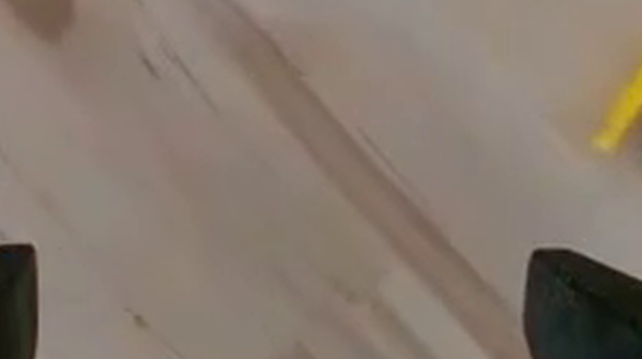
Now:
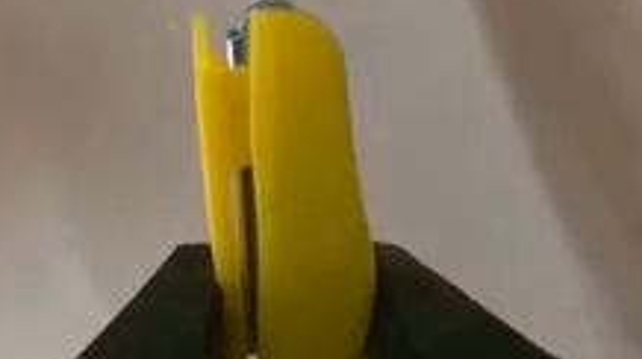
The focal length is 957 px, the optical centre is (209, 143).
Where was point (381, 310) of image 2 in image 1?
on the gripper
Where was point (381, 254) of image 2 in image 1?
on the gripper
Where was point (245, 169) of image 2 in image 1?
moved
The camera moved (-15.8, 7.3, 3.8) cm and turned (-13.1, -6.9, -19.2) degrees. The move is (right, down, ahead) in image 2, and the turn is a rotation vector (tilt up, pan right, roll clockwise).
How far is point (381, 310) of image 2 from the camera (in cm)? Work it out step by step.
Same point in image 1: it moves with the camera, so can't triangulate
Depth by eye ≈ 9.1 cm
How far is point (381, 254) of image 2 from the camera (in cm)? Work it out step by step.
Same point in image 1: it moves with the camera, so can't triangulate
Depth by eye ≈ 10.3 cm
